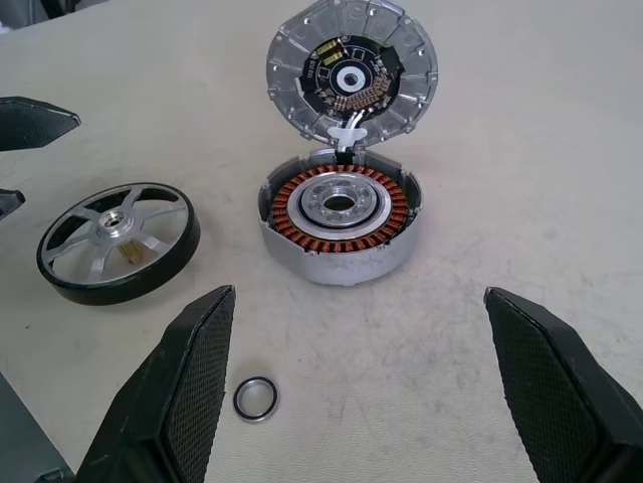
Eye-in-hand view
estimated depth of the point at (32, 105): 0.170 m.
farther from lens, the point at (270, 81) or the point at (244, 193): The point at (244, 193).
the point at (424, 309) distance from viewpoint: 0.195 m.
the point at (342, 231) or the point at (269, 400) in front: The point at (269, 400).
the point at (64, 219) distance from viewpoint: 0.222 m.
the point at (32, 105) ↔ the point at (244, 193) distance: 0.129 m.
